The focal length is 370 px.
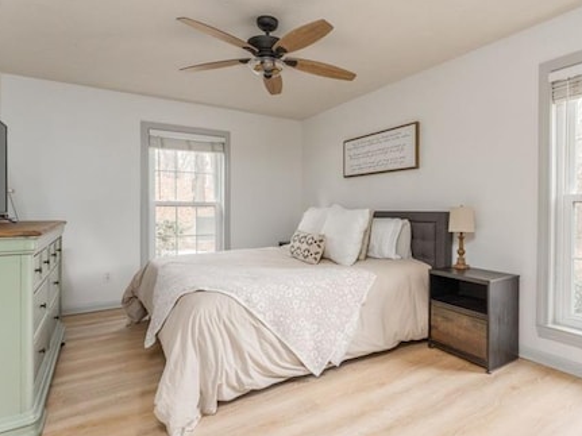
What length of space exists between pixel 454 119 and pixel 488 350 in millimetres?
1909

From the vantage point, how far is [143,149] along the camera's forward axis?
4.51 metres

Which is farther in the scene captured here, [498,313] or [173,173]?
[173,173]

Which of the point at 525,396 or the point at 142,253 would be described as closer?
the point at 525,396

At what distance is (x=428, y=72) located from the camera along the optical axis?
336 cm

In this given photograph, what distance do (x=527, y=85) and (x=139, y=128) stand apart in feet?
12.9

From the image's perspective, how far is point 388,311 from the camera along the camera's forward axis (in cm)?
280

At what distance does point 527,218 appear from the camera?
2544 millimetres

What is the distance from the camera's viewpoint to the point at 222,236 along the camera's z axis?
497cm

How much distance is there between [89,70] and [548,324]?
442 cm

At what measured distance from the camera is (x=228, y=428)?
197cm

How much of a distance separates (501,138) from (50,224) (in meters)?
3.28

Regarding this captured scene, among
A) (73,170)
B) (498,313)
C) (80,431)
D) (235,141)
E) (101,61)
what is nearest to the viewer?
(80,431)

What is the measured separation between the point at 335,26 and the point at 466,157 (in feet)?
4.90

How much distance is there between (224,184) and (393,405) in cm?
353

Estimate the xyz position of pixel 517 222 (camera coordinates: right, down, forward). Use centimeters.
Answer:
(170, 3, 261)

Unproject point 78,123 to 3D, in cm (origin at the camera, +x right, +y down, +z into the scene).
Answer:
(-219, -100, 425)

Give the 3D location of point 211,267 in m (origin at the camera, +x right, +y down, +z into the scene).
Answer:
(-0.57, 0.37, 2.89)

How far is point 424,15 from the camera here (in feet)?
7.91

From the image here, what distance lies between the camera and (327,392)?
90.0 inches

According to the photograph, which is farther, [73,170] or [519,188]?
[73,170]

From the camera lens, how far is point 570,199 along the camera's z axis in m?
2.35

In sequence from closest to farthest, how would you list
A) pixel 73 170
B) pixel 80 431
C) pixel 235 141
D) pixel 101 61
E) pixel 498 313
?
1. pixel 80 431
2. pixel 498 313
3. pixel 101 61
4. pixel 73 170
5. pixel 235 141
